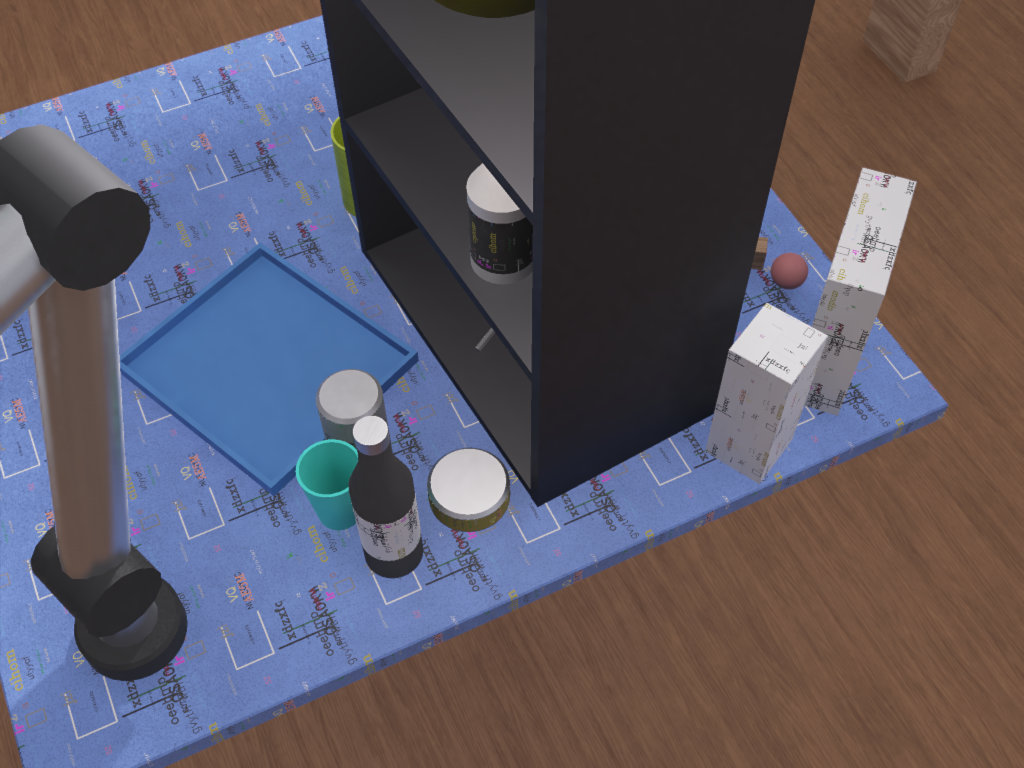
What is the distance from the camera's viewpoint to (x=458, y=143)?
1255 millimetres

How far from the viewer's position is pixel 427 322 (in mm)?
1390

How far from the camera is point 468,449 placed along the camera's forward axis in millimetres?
1270

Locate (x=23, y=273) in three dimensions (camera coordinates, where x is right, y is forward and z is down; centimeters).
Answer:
(-31.0, 77.5, -7.0)

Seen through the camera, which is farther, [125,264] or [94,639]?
[94,639]

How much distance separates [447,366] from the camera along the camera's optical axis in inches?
53.35

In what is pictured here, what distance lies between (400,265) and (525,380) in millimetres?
220

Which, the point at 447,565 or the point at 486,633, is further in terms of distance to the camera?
the point at 486,633

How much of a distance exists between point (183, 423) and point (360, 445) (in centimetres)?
36.2

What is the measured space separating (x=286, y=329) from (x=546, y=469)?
376mm

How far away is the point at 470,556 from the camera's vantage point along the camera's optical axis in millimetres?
1239

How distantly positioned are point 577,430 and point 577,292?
0.724 ft

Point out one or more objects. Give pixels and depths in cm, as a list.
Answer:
- can [468, 489]: 124.3 cm
- box [857, 282]: 116.5 cm

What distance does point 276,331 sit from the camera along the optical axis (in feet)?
4.589

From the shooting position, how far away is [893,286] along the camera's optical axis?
7.553 ft

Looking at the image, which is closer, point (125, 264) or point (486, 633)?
point (125, 264)

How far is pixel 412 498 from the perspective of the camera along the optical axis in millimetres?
1135

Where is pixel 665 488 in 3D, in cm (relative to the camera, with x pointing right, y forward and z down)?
(16.1, 128.2, 11.0)
